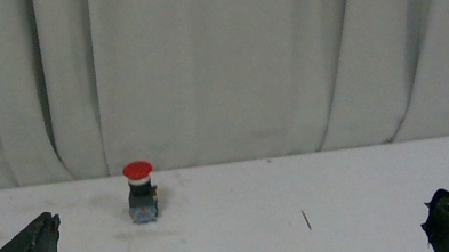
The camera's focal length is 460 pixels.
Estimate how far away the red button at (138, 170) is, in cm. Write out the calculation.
Actual span ≈ 3.7 cm
Opposite edges: (122, 170), (151, 170)
Span in pixels = 151 - 122 = 29 px
Depth = focal length · actual span / span in pixels = 460 · 3.7 / 29 = 58.7 cm
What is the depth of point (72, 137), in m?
0.66
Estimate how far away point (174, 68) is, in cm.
62.4
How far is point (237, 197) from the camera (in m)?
0.63
